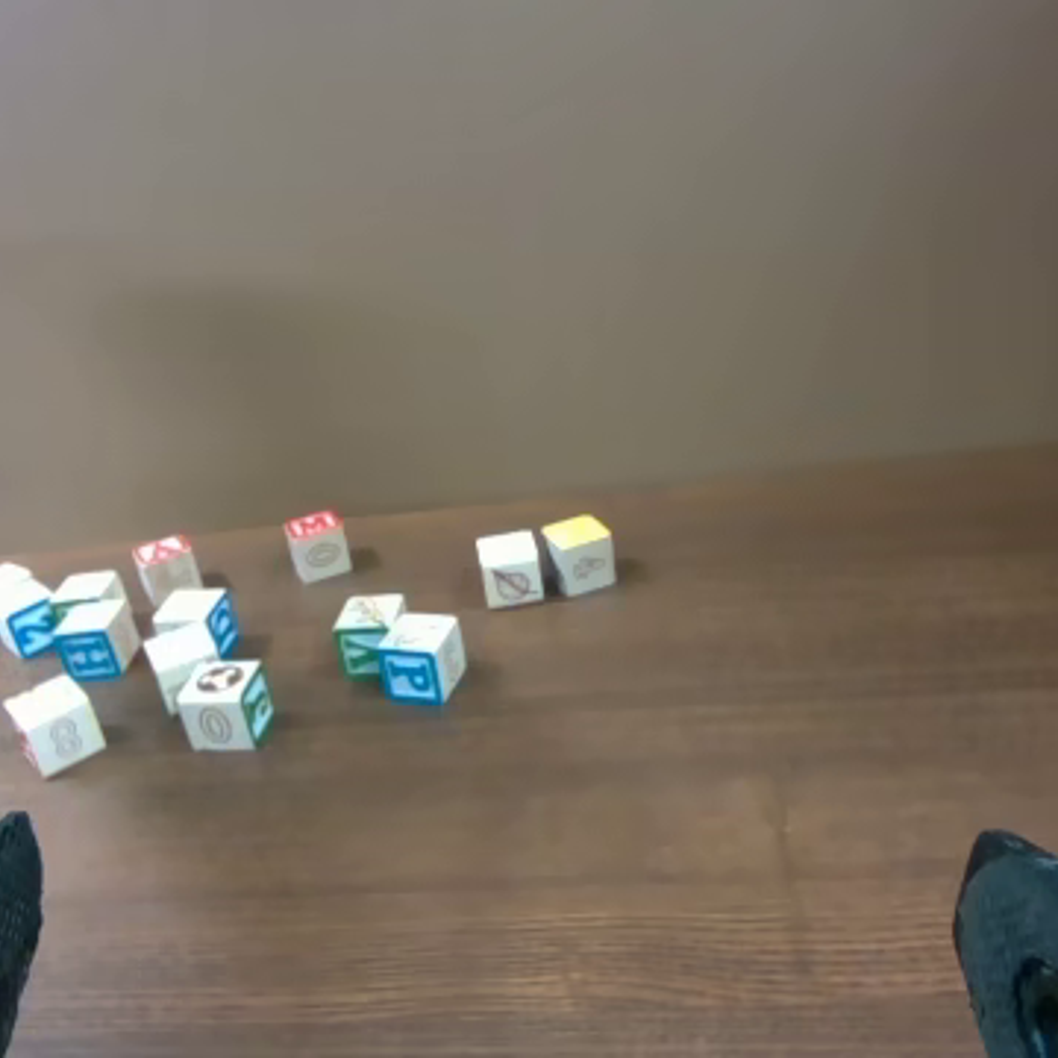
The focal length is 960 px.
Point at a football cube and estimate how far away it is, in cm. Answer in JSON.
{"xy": [224, 703], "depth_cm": 41.6}
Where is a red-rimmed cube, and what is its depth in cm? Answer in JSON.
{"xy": [315, 533], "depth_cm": 55.8}
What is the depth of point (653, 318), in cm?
58.4
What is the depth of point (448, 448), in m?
0.628
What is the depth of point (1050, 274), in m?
0.560
